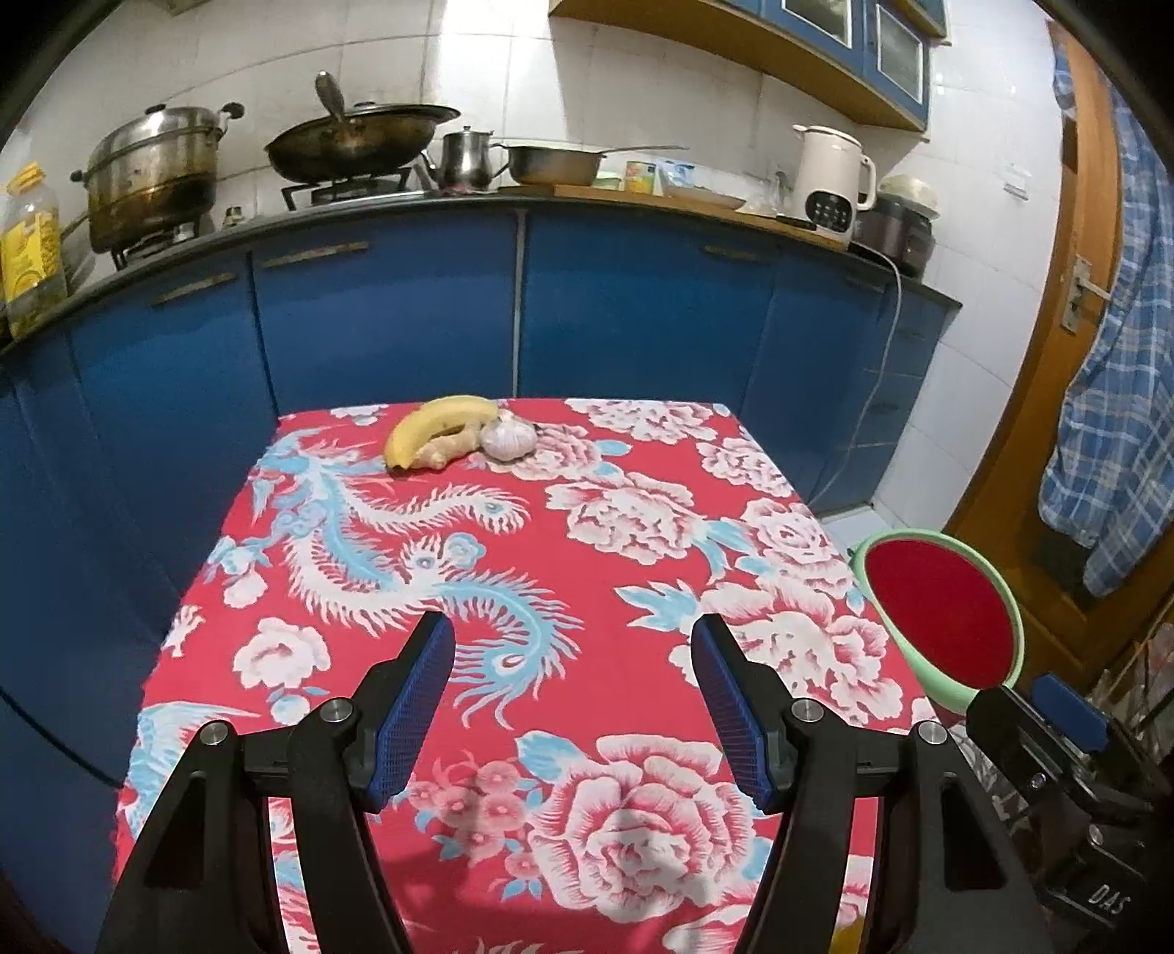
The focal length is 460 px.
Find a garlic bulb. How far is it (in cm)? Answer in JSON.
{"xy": [507, 439], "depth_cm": 41.6}
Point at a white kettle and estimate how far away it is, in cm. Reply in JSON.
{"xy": [825, 197], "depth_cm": 72.5}
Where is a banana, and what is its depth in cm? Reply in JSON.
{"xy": [450, 412], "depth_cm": 45.1}
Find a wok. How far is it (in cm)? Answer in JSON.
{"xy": [365, 140], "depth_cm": 47.3}
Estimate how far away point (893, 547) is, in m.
0.439
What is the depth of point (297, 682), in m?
0.228
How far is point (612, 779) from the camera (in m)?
0.210
